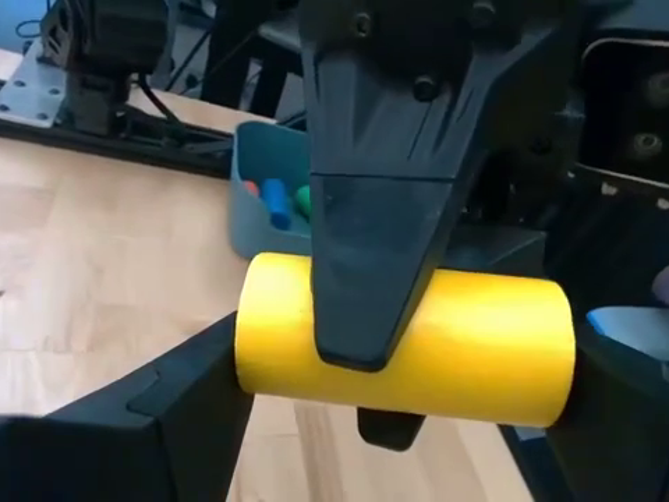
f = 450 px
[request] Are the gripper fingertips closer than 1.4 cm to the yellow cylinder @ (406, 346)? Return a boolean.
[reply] false
